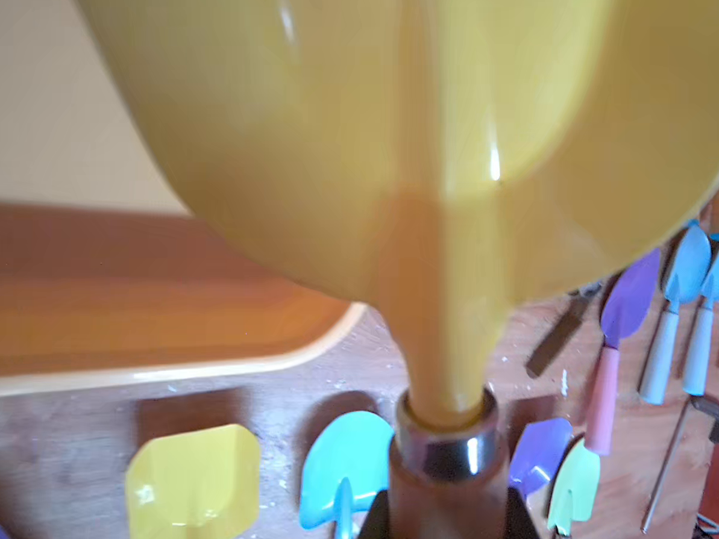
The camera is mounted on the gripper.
Input: Estimate depth: the spot at pixel (689, 328).
Output: around 0.448 metres
Input: I want to know how far the spot at pixel (483, 495) is from the camera.
Output: around 0.063 metres
Input: Between the spot at pixel (689, 328) and the spot at pixel (213, 477), what's the distance?
Output: around 0.544 metres
Input: what is distance of the spot at pixel (213, 477) to the camera
Output: around 0.272 metres
Input: Which is more close to camera, the spot at pixel (641, 336) or the spot at pixel (718, 514)?
Output: the spot at pixel (641, 336)
Input: Length of the straight line joining the spot at pixel (543, 366) and the spot at pixel (236, 365)?
Output: around 0.277 metres
